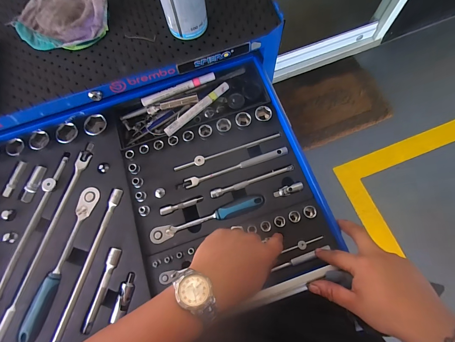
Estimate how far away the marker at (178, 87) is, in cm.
46.7
